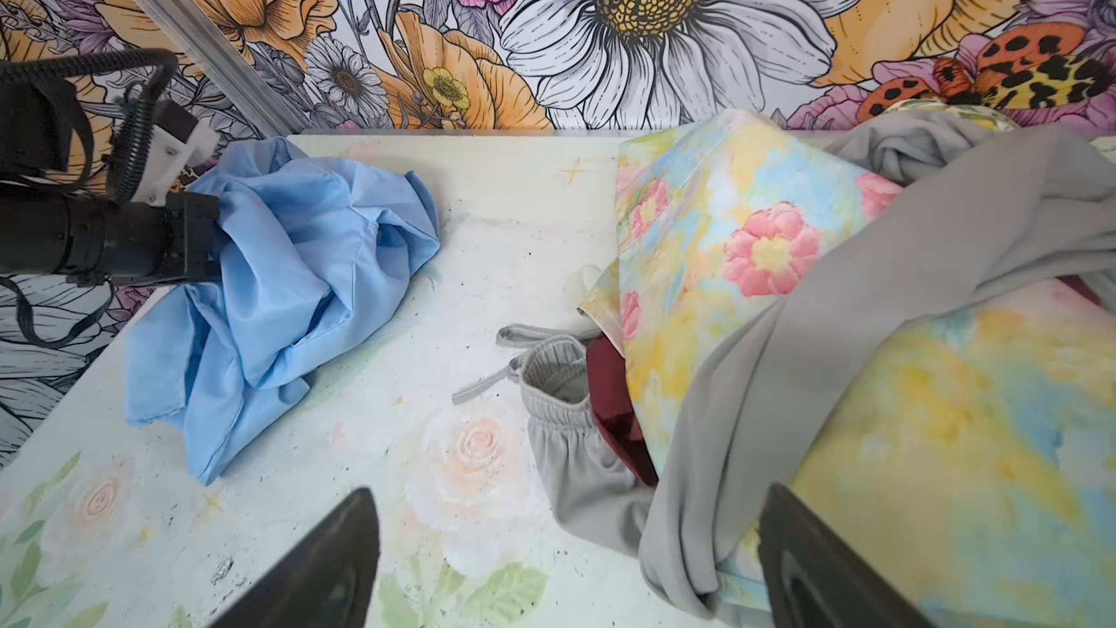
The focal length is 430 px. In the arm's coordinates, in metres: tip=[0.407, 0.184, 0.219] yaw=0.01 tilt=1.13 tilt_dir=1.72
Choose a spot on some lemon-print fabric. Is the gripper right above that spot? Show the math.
Lemon-print fabric: pixel (1002, 469)
Going straight down, the gripper lands at: (651, 564)
Gap right in the picture ≈ 0.115 m
Gap up in the picture ≈ 0.013 m
Picture right, in the arm's axes = (cos(yaw), sin(yaw)) = (cos(0.01), sin(0.01)) = (1.000, 0.010)
Picture up, in the arm's axes = (-sin(yaw), cos(yaw)) = (-0.010, 1.000)
Move = gap right × picture right + gap up × picture up = 0.115 × (1.000, 0.010) + 0.013 × (-0.010, 1.000) = (0.115, 0.014) m
Target = tip + move = (0.407, 0.184) + (0.115, 0.014) = (0.522, 0.198) m
Length of the move = √(0.115² + 0.014²) = 0.116 m
Lined up (within 0.02 m)? 0.116 ≥ 0.02, so no
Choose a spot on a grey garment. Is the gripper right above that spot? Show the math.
Grey garment: pixel (1028, 212)
Going straight down, the gripper lands at: (651, 564)
Gap right in the picture ≈ 0.178 m
Gap up in the picture ≈ 0.105 m
Picture right, in the arm's axes = (cos(yaw), sin(yaw)) = (cos(0.01), sin(0.01)) = (1.000, 0.010)
Picture up, in the arm's axes = (-sin(yaw), cos(yaw)) = (-0.010, 1.000)
Move = gap right × picture right + gap up × picture up = 0.178 × (1.000, 0.010) + 0.105 × (-0.010, 1.000) = (0.177, 0.107) m
Target = tip + move = (0.407, 0.184) + (0.177, 0.107) = (0.584, 0.291) m
Length of the move = √(0.177² + 0.107²) = 0.207 m
Lined up (within 0.02 m)? 0.207 ≥ 0.02, so no
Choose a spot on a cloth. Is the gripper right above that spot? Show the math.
Cloth: pixel (322, 247)
Going straight down, the gripper lands at: (651, 564)
Gap right in the picture ≈ -0.281 m
Gap up in the picture ≈ 0.245 m
Picture right, in the arm's axes = (cos(yaw), sin(yaw)) = (cos(0.01), sin(0.01)) = (1.000, 0.010)
Picture up, in the arm's axes = (-sin(yaw), cos(yaw)) = (-0.010, 1.000)
Move = gap right × picture right + gap up × picture up = -0.281 × (1.000, 0.010) + 0.245 × (-0.010, 1.000) = (-0.283, 0.242) m
Target = tip + move = (0.407, 0.184) + (-0.283, 0.242) = (0.124, 0.426) m
Length of the move = √((-0.283)² + 0.242²) = 0.372 m
Lined up (within 0.02 m)? 0.372 ≥ 0.02, so no
